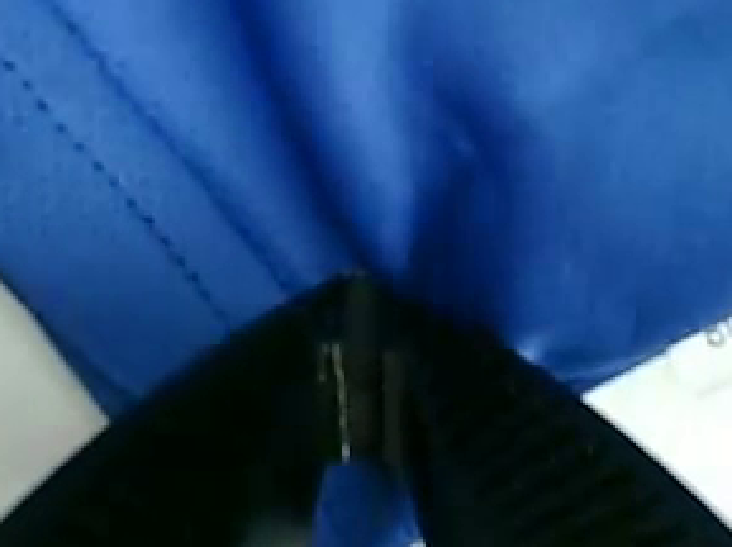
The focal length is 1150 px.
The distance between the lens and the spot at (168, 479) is 100 millimetres.
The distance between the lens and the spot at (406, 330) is 123 millimetres.
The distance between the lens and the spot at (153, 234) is 126 millimetres.
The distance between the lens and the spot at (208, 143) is 125 millimetres.
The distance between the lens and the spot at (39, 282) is 126 millimetres.
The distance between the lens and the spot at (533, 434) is 105 millimetres.
